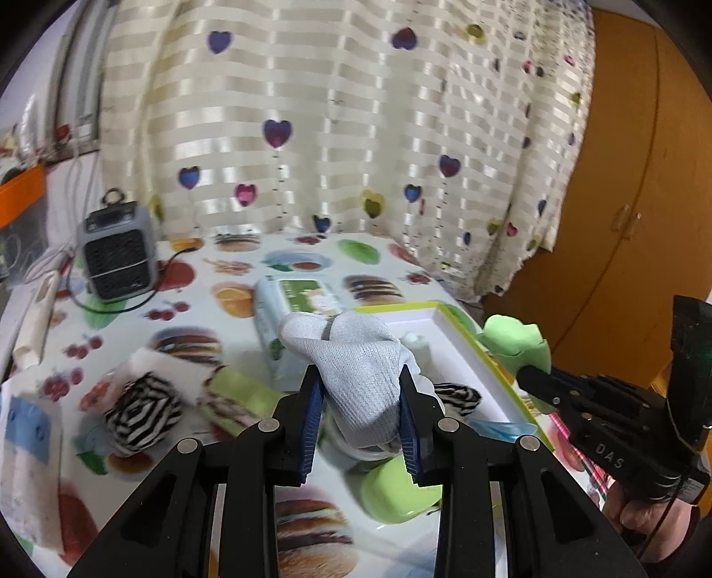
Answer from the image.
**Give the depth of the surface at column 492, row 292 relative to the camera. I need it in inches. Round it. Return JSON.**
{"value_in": 39}

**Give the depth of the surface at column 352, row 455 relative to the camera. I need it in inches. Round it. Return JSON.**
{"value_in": 7}

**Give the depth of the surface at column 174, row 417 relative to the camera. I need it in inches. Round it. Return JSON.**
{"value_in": 8}

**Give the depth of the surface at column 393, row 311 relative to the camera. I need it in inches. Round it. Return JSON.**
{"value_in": 15}

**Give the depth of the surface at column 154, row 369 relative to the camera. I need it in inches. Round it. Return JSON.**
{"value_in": 8}

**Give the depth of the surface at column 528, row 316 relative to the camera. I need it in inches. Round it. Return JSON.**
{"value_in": 37}

